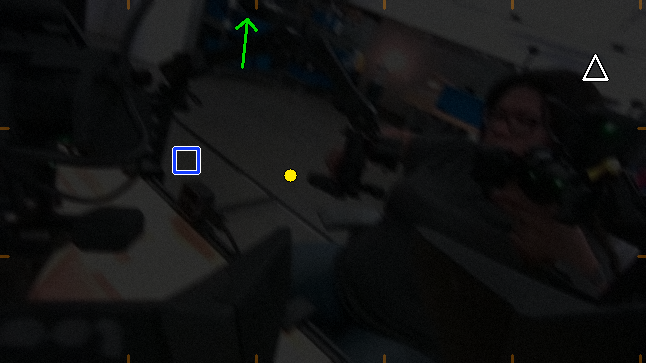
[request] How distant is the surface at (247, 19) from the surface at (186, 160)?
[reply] About 2.98 m.
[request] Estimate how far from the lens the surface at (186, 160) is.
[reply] About 2.41 m.
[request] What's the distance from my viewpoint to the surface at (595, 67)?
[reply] About 3.58 m.
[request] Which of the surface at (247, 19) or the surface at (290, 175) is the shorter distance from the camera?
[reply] The surface at (290, 175).
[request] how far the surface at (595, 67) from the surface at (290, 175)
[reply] About 3.60 m.
